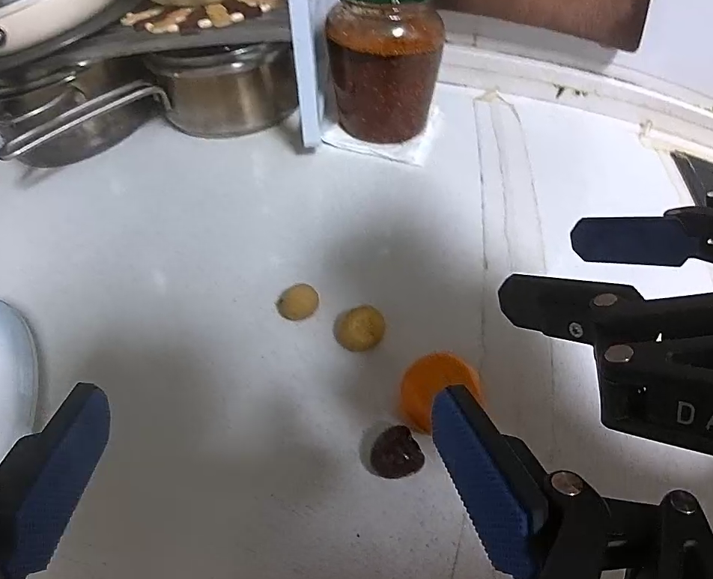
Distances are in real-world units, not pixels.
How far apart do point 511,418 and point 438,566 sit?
0.318ft

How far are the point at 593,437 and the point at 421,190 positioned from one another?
0.233 metres

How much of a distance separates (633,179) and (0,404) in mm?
583

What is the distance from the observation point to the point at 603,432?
254mm

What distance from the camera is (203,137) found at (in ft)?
1.357

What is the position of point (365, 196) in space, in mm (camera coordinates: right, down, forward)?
(9, -75, 368)

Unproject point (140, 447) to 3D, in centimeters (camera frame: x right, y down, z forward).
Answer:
(-12.3, 9.5, 23.8)

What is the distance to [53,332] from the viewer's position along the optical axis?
279 mm

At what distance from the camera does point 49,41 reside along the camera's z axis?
299mm

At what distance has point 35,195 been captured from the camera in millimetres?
367

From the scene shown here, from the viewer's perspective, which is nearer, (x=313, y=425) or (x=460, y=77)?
(x=313, y=425)

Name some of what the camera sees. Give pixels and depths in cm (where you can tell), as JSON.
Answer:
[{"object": "dark red fruit", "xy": [396, 452], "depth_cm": 22.8}, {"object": "rack", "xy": [201, 34], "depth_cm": 29.3}, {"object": "orange", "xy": [437, 398]}]

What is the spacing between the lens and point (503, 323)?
0.987 feet

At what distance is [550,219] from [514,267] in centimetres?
6.9

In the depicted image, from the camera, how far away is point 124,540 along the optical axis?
0.203 metres

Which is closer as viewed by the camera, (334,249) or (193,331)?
(193,331)

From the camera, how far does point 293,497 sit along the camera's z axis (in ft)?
0.751

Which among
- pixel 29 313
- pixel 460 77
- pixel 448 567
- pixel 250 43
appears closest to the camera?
pixel 448 567
